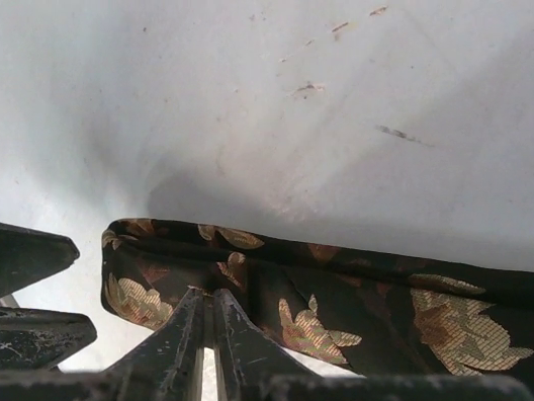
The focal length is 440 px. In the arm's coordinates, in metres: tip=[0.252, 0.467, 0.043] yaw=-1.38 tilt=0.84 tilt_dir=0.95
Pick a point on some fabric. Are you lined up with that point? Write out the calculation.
Fabric: at (388, 314)
Where the gripper would land if it went straight down: (235, 280)
Gap right in the image ≈ 0.055 m
Gap up in the image ≈ 0.001 m
Image right, in the arm's axes = (cos(yaw), sin(yaw)) = (cos(-1.38), sin(-1.38)) = (0.190, -0.982)
Image up, in the arm's axes = (-sin(yaw), cos(yaw)) = (0.982, 0.190)
Move = gap right * image right + gap up * image up = 0.055 * (0.190, -0.982) + 0.001 * (0.982, 0.190) = (0.011, -0.054) m
Goal = tip + move = (0.252, 0.467) + (0.011, -0.054) = (0.263, 0.413) m
Length of the move = sqrt(0.011^2 + (-0.054)^2) = 0.055 m
Lined up (within 0.02 m)? 0.055 >= 0.02, so no
